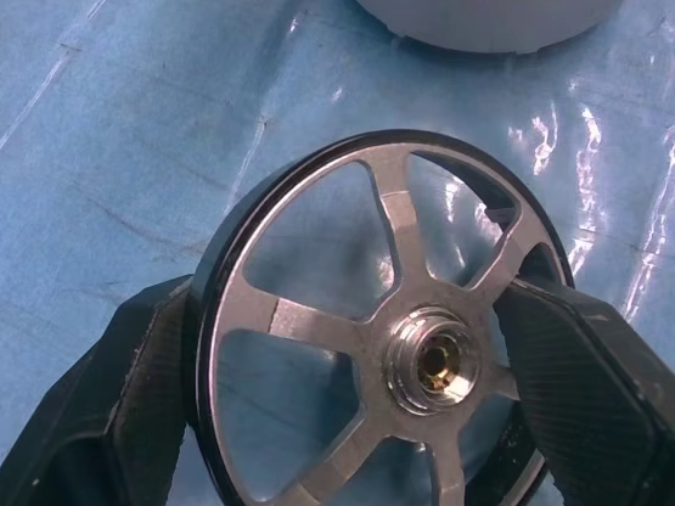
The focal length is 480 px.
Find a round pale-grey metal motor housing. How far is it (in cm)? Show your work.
Location: (427, 5)
Edges: (359, 2), (619, 2)
Size in pixels = 619 - 359 = 260 px
Physical size ~ 6.5 cm
Distance from the camera = focal length * physical size / size in pixels = 480 * 6.5 / 260 = 12.0 cm
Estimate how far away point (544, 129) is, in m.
0.123
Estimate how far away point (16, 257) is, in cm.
12.2
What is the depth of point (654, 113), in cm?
12.2
